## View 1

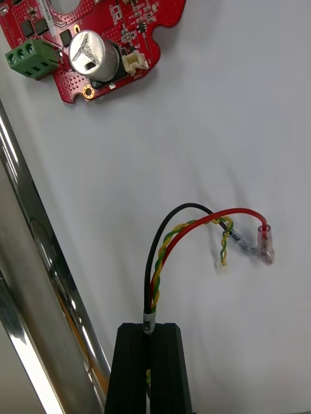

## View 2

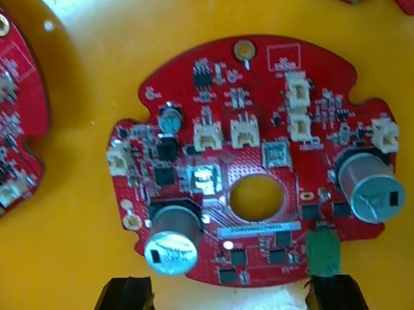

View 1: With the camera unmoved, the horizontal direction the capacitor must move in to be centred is right.
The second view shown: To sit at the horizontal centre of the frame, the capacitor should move left.
